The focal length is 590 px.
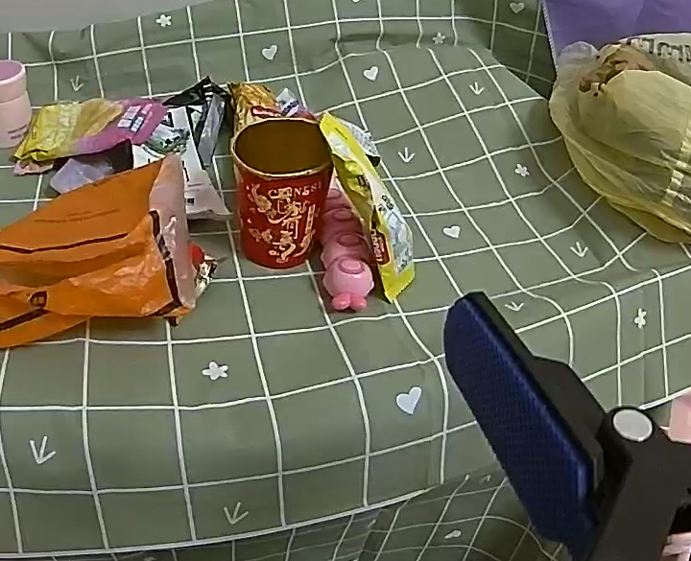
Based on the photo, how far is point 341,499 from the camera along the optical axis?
0.317 m

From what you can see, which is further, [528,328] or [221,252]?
[221,252]

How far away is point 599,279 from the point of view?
39.3 cm

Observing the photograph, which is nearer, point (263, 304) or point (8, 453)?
point (8, 453)

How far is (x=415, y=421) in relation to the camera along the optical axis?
317mm

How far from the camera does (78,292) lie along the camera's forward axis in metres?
0.270

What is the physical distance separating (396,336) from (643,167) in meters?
0.221

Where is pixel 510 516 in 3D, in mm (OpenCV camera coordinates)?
(160, 222, 506)

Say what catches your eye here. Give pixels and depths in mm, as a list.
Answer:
- pink jar (0,103): 410 mm
- pink caterpillar toy (347,267): 366 mm
- red paper cup (283,194): 341 mm
- green checked tablecloth (213,396): 307 mm
- orange snack bag (75,267): 273 mm
- yellow trash bag (683,147): 368 mm

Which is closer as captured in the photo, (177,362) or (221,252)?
(177,362)

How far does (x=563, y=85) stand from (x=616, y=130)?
9.7cm

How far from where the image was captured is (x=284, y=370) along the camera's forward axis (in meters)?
0.326

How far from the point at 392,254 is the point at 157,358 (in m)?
0.151

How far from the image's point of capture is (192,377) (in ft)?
1.030

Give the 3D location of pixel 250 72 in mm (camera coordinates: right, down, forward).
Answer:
(-87, -196, 530)

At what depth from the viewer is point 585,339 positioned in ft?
1.169

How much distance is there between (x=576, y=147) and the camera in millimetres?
448

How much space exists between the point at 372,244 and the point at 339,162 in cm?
5.9
